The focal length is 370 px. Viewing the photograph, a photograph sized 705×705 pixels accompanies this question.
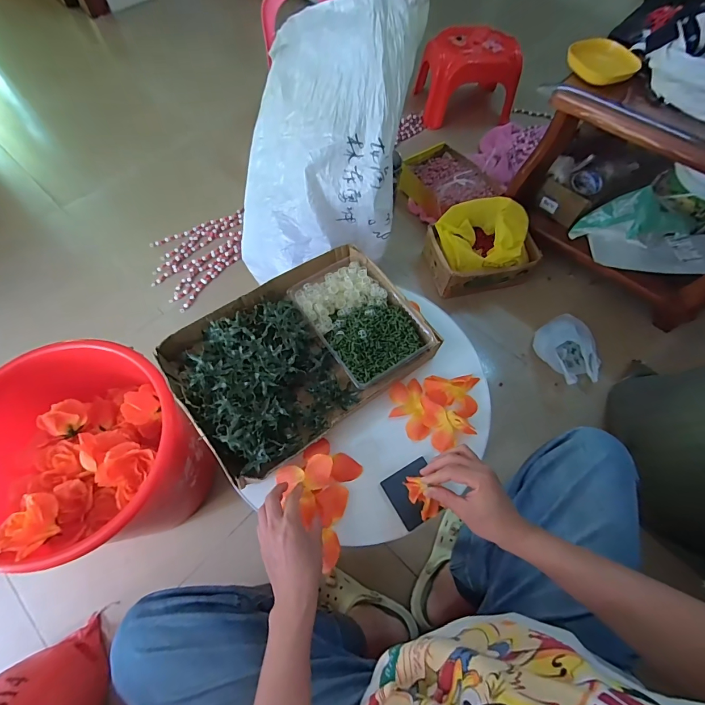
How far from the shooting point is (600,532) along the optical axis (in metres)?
0.502

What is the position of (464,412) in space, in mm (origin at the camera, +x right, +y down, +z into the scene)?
(184, 99, 608)

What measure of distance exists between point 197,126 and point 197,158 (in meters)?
0.158

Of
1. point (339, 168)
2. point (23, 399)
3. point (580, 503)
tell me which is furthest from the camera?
point (339, 168)

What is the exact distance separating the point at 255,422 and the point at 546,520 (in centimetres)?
43.9

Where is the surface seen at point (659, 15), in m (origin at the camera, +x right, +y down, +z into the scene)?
(0.766, -0.842, 0.920)

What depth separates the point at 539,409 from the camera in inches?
38.29

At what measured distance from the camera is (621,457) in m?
0.556

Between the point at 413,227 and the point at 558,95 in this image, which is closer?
the point at 558,95

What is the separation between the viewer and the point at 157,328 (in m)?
1.054

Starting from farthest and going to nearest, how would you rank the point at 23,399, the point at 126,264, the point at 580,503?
the point at 126,264
the point at 23,399
the point at 580,503

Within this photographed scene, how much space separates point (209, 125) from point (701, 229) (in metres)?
1.615

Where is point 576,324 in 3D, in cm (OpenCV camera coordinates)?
(61.1, -7.7, 100.5)

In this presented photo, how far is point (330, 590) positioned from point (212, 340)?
537 millimetres

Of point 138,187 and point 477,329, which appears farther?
point 138,187

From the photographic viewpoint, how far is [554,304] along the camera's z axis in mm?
1170

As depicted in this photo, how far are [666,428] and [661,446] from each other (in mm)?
58

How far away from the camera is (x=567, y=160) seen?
1022 millimetres

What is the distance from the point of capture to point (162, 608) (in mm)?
481

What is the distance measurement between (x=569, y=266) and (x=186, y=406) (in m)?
1.147

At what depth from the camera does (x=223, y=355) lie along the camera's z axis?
617 mm

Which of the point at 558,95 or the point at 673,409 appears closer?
the point at 673,409

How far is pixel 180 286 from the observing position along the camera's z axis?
111.1 cm
